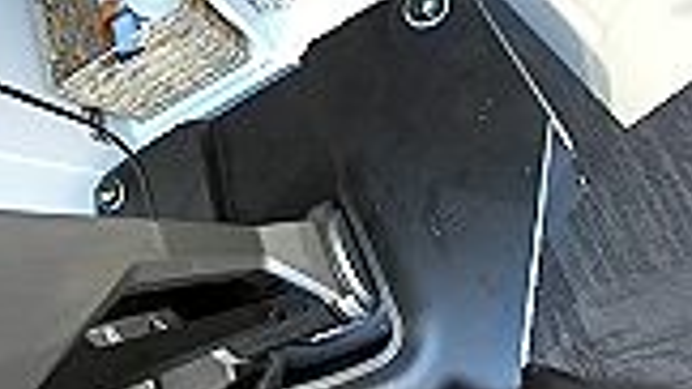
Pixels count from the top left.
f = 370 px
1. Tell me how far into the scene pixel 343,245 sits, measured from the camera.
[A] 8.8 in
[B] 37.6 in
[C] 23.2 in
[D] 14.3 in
D
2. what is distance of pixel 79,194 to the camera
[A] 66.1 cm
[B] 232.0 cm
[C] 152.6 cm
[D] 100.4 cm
A
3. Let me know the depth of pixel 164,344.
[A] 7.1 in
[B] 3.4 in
A
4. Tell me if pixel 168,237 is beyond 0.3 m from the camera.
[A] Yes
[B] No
B
